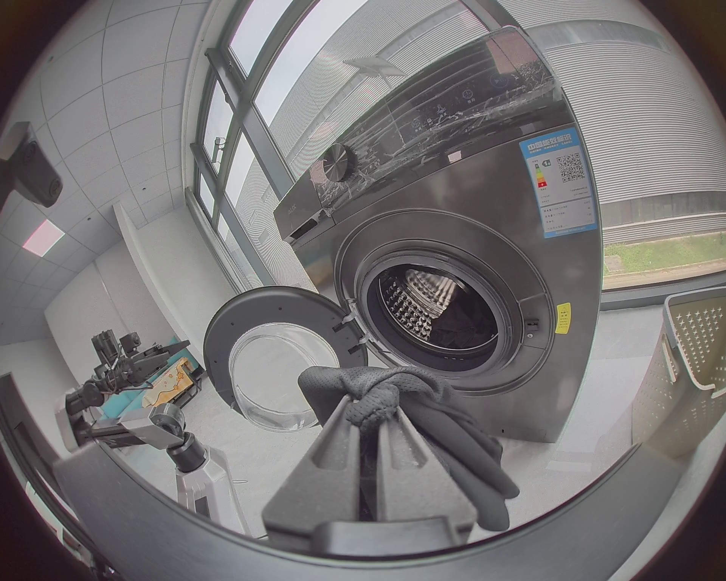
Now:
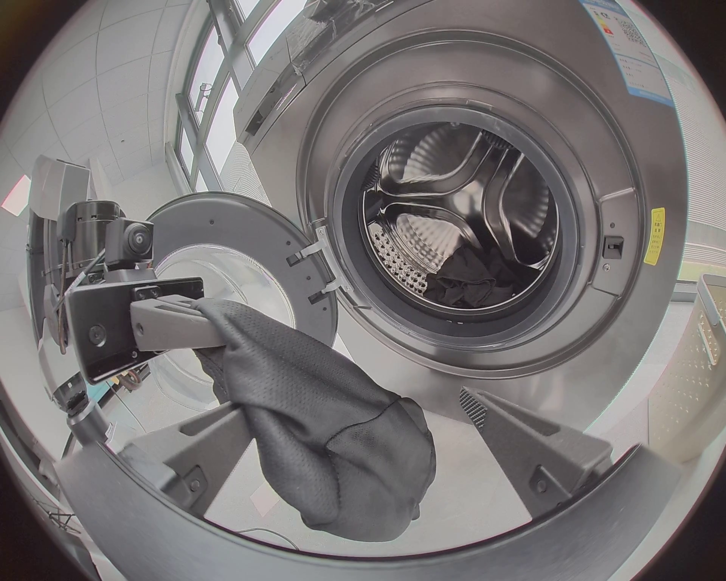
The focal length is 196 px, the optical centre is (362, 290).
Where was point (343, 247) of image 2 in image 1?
[368, 316]
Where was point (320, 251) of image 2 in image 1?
[353, 319]
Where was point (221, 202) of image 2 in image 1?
[284, 295]
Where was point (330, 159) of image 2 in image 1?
[356, 268]
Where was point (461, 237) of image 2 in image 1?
[457, 287]
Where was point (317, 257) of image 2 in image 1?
[352, 323]
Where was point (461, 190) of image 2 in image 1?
hidden
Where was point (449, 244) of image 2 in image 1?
[448, 291]
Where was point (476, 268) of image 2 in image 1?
[462, 320]
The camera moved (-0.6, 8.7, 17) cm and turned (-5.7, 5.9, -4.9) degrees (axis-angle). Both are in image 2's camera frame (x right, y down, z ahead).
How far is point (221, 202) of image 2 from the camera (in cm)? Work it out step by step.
In image 1: (284, 295)
Lens distortion: too large to triangulate
Depth by eye ≈ 24.7 cm
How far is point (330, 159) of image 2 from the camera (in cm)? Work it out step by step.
In image 1: (356, 268)
Lens distortion: too large to triangulate
Depth by eye ≈ 23.2 cm
